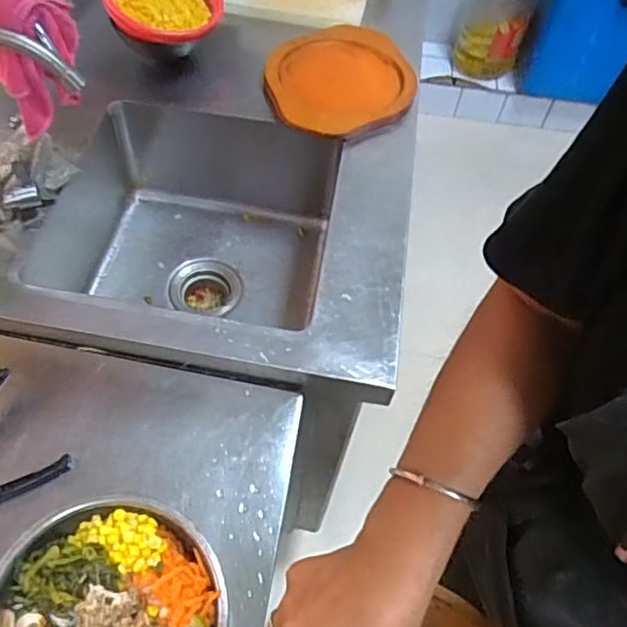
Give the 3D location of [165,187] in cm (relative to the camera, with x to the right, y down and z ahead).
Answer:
(-25.0, -20.9, 99.4)

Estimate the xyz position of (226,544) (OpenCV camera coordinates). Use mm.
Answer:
(-85, 217, 576)

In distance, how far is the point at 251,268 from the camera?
3.167 ft

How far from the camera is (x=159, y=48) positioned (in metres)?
0.861

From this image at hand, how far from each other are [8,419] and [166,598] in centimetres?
27.5

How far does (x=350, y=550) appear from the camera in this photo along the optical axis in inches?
15.17

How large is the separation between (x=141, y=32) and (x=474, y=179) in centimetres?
135.2

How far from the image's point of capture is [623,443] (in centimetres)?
29.7

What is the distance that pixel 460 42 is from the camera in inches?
79.34

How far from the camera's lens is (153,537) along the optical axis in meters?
0.505

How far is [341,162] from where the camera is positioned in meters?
0.846

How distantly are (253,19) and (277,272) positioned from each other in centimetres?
42.9

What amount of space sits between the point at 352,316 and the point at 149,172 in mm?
461

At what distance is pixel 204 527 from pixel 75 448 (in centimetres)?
15.7

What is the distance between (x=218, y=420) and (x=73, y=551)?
0.200 meters

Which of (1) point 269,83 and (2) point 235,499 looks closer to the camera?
(2) point 235,499

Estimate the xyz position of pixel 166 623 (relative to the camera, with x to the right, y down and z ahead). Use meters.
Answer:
(-0.119, 0.245, 0.482)

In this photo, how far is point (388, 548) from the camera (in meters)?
0.374

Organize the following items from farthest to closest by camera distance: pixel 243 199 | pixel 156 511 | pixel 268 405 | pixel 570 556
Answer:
pixel 243 199, pixel 268 405, pixel 156 511, pixel 570 556

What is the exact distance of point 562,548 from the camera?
16.53 inches

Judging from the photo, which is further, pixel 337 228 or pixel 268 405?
pixel 337 228

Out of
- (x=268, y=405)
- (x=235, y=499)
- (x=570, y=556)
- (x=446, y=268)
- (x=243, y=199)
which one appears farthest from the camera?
(x=446, y=268)

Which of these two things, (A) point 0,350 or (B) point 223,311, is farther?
(B) point 223,311
